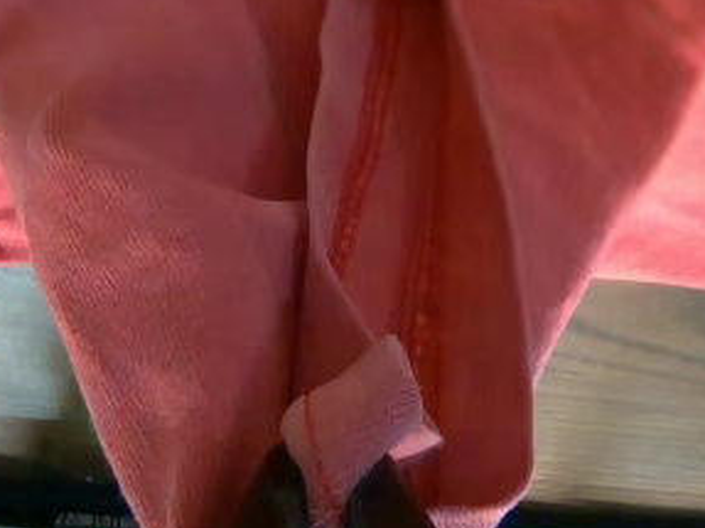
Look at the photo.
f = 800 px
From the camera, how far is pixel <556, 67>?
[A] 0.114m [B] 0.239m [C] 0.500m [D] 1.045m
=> [B] 0.239m
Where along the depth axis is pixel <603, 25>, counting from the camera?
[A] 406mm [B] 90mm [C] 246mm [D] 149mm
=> [C] 246mm
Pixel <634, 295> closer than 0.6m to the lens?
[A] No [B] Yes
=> [B] Yes
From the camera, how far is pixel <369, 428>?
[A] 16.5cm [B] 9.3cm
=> [B] 9.3cm
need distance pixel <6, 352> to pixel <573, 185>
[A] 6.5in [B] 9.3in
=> [B] 9.3in
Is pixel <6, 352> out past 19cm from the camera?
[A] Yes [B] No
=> [A] Yes
